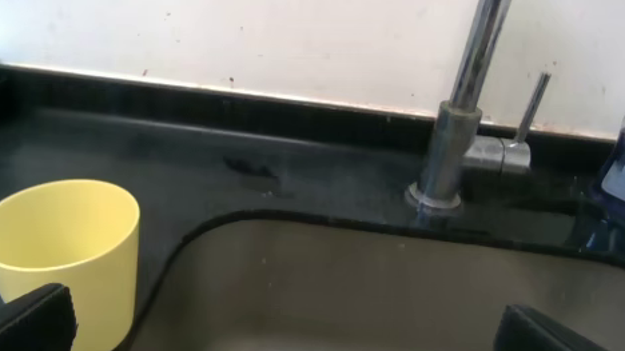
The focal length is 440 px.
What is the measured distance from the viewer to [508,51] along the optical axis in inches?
18.47

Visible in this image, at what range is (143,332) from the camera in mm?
271

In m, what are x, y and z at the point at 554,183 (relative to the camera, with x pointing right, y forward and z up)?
(0.264, 0.494, -0.009)

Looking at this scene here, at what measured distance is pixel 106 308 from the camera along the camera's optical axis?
225 mm

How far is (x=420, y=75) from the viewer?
48.2 centimetres

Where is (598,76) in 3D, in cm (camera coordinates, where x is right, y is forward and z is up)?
(30.4, 47.9, 10.5)

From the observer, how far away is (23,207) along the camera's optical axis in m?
0.231

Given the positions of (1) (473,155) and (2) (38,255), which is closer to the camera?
(2) (38,255)

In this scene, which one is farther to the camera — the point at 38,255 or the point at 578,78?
the point at 578,78

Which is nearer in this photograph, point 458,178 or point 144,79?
point 458,178

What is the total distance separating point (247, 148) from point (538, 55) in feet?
1.061

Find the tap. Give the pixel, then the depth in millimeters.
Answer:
(474,67), 370 millimeters

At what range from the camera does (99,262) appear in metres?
0.207

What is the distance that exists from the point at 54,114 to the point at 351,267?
37.8 cm

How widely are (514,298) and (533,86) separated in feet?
0.745

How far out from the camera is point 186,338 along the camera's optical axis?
37.0cm

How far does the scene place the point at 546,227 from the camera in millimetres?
418

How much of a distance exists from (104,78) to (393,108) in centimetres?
32.8
